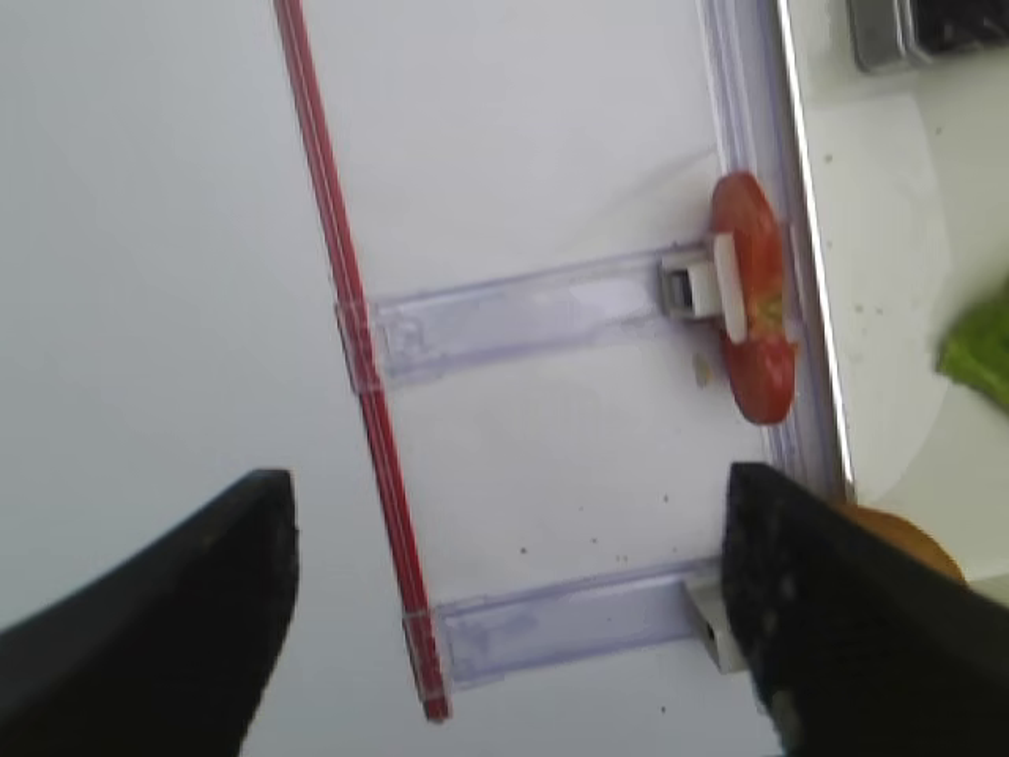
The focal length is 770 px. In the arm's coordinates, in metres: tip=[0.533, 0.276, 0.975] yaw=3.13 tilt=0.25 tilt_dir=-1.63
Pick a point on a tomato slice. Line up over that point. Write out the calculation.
Tomato slice: pixel (759, 363)
Going straight down, the gripper lands at: (498, 347)
Offset right in the picture ≈ 0.090 m
Offset up in the picture ≈ 0.001 m
Picture right, in the arm's axes = (cos(yaw), sin(yaw)) = (cos(3.13), sin(3.13)) = (-1.000, 0.012)
Picture up, in the arm's axes = (-sin(yaw), cos(yaw)) = (-0.012, -1.000)
Move = offset right × picture right + offset up × picture up = 0.090 × (-1.000, 0.012) + 0.001 × (-0.012, -1.000) = (-0.090, 0.000) m
Goal = tip + move = (0.533, 0.276) + (-0.090, 0.000) = (0.443, 0.276) m
Distance to move = √((-0.090)² + 0.000²) = 0.090 m
Lined up before the move (within 0.02 m)? 0.090 ≥ 0.02, so no
